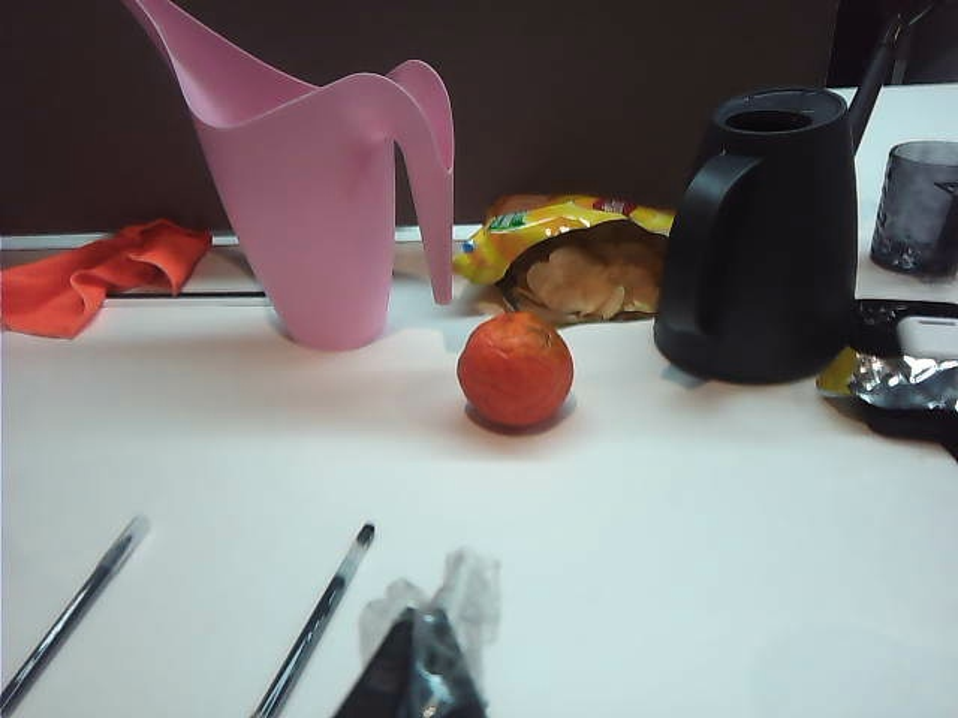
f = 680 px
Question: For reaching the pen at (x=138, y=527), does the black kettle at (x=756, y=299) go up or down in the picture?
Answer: down

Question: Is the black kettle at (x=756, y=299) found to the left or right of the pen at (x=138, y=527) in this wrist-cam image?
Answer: right

